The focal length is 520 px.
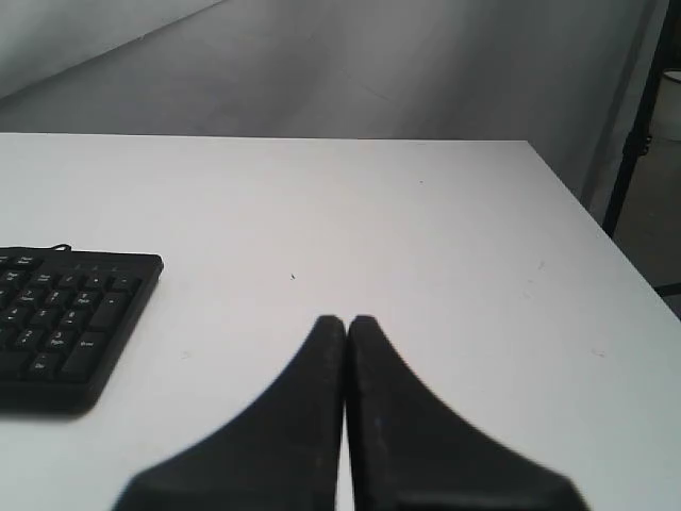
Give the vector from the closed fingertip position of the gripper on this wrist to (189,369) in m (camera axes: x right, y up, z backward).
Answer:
(-0.098, -0.054, -0.221)

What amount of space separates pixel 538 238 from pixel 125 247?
37.3 cm

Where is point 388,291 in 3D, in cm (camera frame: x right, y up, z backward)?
(3.9, -4.5, -41.8)

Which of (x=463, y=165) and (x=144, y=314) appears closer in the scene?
(x=144, y=314)

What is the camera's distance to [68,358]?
323 millimetres

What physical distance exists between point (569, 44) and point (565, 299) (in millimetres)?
591

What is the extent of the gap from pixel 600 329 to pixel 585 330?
1.2 cm

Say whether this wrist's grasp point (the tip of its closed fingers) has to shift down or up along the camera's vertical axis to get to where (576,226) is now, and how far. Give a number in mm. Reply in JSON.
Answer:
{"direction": "up", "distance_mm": 42}

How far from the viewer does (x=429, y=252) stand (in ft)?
1.531

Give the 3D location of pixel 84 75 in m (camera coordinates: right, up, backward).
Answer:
(-0.397, 0.249, -0.824)

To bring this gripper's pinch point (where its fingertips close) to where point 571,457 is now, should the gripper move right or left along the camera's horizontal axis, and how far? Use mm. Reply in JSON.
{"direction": "right", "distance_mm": 130}

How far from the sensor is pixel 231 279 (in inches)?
16.61

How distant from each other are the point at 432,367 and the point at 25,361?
0.253m

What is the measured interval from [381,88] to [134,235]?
0.531 m

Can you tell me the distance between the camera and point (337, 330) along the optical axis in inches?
4.17

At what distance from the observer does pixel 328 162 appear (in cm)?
61.6

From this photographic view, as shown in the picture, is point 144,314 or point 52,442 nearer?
point 52,442

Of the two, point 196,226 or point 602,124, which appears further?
point 602,124

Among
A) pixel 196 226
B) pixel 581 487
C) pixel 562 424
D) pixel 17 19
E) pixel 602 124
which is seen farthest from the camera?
pixel 602 124

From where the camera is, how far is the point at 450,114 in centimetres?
90.0

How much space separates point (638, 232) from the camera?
103.7 centimetres

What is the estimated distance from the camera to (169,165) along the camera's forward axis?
0.589 m

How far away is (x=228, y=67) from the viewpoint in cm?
83.4

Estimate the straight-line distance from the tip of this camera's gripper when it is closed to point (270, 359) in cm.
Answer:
24.2

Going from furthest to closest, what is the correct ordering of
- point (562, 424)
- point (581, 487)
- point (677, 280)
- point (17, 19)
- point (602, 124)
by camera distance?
point (677, 280) > point (602, 124) > point (17, 19) > point (562, 424) > point (581, 487)

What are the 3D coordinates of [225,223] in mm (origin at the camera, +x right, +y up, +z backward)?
(-107, 11, -492)

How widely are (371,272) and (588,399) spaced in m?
0.182
